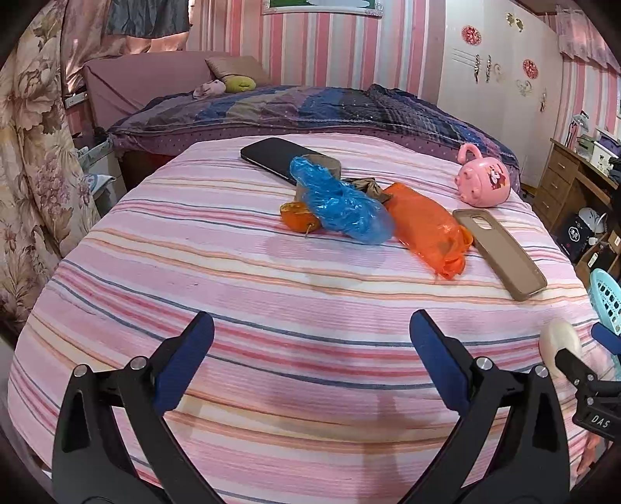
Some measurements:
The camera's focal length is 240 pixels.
The camera sees the orange bag located at (422, 228) at a depth of 21.5cm.
In this photo, of the spot at (313, 216) and the pink striped bed located at (232, 280), the more distant one is the spot at (313, 216).
In camera coordinates, the blue bag located at (341, 206) has a depth of 18.6cm.
As the crow flies, the blue bag located at (341, 206) to the pink striped bed located at (232, 280) is 10.3cm.
From the viewpoint of this photo, the spot at (440, 186) is 32.1cm away.
